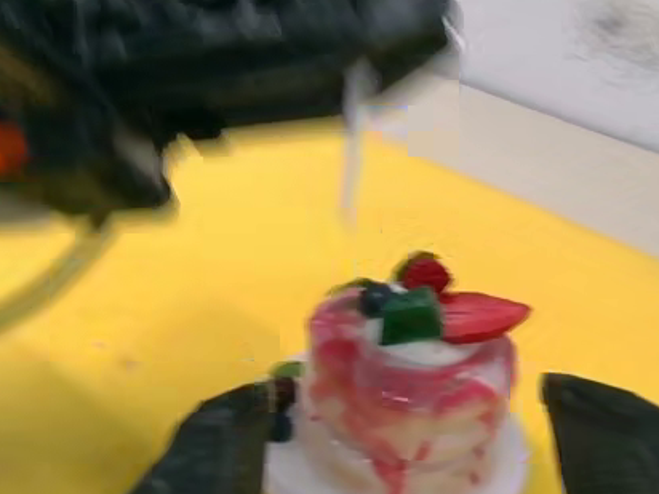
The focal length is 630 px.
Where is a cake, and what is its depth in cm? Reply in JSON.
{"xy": [408, 379], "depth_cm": 21.2}
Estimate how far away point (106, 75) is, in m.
0.11
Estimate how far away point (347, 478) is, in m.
0.23
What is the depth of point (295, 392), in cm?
25.0
